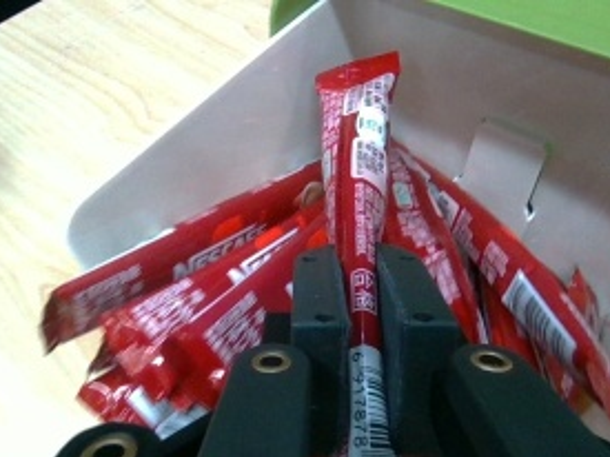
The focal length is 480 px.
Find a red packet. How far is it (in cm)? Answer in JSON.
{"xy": [222, 227], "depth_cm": 15.3}
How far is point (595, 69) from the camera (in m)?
0.127
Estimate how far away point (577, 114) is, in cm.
14.5
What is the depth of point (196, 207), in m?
0.151
